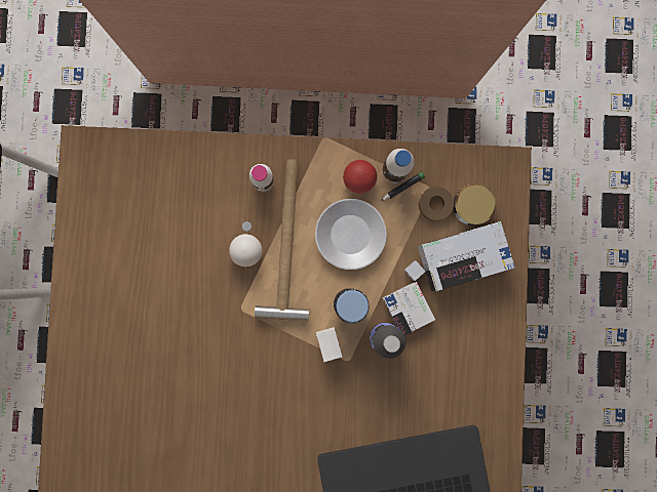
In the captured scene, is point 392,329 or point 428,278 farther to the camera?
point 428,278

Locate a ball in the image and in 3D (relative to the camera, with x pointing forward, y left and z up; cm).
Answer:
(245,250), at (139.6, 16.5, -0.9)

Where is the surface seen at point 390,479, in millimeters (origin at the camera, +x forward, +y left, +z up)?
(1433, -127, -478)

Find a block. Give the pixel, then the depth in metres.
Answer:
(329, 344), 1.401 metres

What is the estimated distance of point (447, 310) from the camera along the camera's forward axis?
1464mm

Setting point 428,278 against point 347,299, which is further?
point 428,278

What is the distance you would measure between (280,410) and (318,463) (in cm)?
13.3

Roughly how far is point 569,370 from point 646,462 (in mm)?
375

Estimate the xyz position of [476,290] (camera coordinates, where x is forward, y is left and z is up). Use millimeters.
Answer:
(1467, -311, -94)

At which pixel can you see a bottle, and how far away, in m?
[387,340], 1.310 m

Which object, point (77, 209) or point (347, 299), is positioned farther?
point (77, 209)

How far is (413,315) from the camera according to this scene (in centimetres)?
143.6

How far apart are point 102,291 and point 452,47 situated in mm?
1039

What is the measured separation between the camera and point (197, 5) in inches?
61.95

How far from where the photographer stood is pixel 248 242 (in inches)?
55.18

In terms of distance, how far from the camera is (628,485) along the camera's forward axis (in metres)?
2.200

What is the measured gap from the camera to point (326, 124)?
223.9 cm

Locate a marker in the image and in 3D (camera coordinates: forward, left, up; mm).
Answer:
(403,186), at (1460, -157, 125)

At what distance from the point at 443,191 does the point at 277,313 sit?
1.401 ft

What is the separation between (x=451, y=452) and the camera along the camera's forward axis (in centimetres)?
143.7

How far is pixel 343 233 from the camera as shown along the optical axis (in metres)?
1.463
